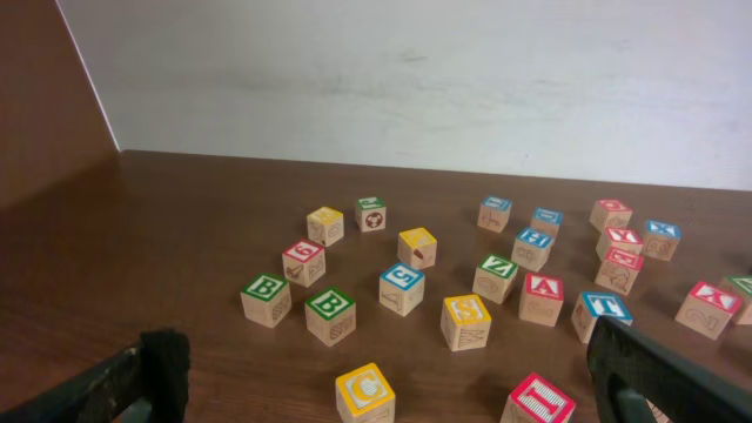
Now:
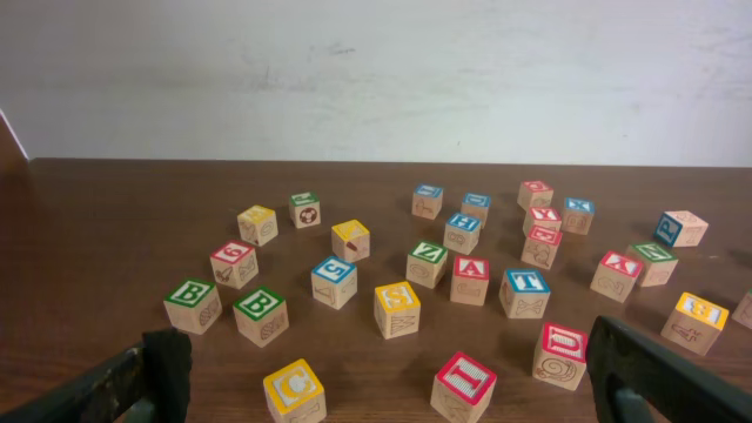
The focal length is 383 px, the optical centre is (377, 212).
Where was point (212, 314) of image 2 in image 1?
[282, 309]
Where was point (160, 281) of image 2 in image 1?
[234, 273]
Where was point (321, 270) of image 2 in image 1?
[389, 276]
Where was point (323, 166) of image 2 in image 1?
[387, 171]
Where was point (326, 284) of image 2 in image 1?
[394, 290]
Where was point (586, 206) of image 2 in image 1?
[671, 230]
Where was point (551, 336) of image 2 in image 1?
hidden
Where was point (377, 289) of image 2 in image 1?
[447, 300]
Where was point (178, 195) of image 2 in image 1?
[249, 192]
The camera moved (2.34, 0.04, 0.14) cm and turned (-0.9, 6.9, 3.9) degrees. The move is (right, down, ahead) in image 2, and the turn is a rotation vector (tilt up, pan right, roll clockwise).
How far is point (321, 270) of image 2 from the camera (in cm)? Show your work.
Same point in image 1: (389, 276)
Lens distortion: small
Corrected for the turn = (389, 276) rotated by (0.9, -6.9, -3.9) degrees = (347, 271)
Parallax in x = 347 - 321 = 26 px
Pixels from centre = 347 - 377 = -30 px
Depth = (focal length × move right - pixels from centre × move ahead) / parallax = (383 × 2.34 - (-30) × 0.14) / 26 = (896.22 - (-4.2)) / 26 = 900.42 / 26 = 34.6 cm
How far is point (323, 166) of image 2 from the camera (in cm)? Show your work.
Same point in image 1: (387, 171)
Lens distortion: small
Corrected for the turn = (387, 171) rotated by (0.9, -6.9, -3.9) degrees = (338, 166)
Parallax in x = 338 - 323 = 15 px
Pixels from centre = 338 - 377 = -39 px
Depth = (focal length × move right - pixels from centre × move ahead) / parallax = (383 × 2.34 - (-39) × 0.14) / 15 = (896.22 - (-5.46)) / 15 = 901.68 / 15 = 60.1 cm
